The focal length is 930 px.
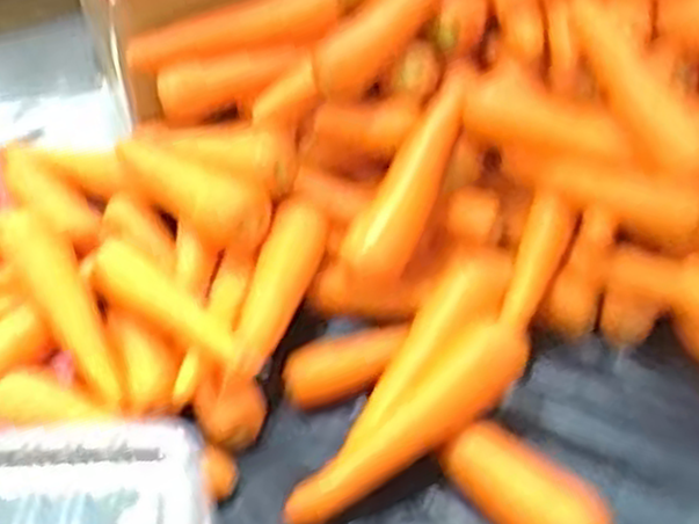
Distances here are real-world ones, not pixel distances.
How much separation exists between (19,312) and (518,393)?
378 mm

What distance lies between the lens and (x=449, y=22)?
30.48 inches

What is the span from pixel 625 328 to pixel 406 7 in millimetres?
311

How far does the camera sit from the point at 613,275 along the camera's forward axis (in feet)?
2.280

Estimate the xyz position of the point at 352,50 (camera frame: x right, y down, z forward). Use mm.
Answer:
(3, -173, 759)

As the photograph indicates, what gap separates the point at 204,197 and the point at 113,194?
109 millimetres

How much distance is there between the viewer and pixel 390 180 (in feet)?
2.402

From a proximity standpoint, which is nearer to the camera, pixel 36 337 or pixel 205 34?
pixel 36 337

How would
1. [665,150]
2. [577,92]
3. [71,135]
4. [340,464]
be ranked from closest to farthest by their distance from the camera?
[340,464] < [665,150] < [577,92] < [71,135]

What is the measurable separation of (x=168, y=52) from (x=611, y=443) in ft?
1.571

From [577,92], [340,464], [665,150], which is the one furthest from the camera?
[577,92]

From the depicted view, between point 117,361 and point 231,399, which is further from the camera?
point 117,361

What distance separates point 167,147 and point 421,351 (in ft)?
0.972

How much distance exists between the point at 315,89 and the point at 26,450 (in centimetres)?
38.2

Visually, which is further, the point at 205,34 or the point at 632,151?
the point at 205,34

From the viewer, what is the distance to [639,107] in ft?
2.242

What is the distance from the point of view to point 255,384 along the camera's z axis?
651mm

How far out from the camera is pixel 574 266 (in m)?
0.720

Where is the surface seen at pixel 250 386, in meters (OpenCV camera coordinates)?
(-0.069, 0.087, 0.650)

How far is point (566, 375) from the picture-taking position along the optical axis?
0.699 meters

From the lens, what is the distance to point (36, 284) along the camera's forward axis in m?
0.702

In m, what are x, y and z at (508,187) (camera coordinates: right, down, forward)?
(0.130, -0.061, 0.760)

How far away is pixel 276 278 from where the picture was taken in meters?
0.693
